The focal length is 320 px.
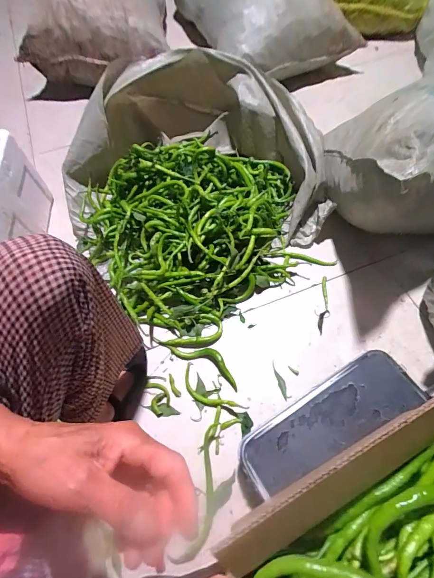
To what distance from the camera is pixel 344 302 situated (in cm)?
76.5

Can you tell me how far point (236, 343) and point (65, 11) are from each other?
4.237 ft

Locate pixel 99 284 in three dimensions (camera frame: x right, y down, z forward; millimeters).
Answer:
(-157, -5, 420)

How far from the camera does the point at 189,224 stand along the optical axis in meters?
0.763

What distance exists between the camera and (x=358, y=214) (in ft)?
2.358

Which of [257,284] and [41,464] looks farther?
[257,284]

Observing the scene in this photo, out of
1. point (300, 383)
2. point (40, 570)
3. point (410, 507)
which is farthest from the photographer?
point (300, 383)

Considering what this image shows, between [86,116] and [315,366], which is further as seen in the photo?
[86,116]

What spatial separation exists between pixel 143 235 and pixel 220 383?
39.9cm

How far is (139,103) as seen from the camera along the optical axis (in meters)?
1.060

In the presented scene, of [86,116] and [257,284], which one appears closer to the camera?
[257,284]

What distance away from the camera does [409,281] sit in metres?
0.771

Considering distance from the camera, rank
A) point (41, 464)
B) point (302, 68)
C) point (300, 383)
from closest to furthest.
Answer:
point (41, 464), point (300, 383), point (302, 68)

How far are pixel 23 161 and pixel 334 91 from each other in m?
1.105

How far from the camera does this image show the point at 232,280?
0.748 m

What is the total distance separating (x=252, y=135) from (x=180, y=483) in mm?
917

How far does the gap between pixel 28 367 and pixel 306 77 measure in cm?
136.7

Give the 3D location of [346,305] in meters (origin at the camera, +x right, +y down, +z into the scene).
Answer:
(0.312, 0.039, 0.760)

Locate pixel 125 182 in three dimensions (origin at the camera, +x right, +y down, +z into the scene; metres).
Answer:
(-0.254, -0.295, 0.876)

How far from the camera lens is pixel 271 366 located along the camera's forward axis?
0.702 meters

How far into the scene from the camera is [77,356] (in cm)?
37.0

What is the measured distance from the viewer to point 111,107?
0.867 m

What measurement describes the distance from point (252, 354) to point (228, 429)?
16.5cm
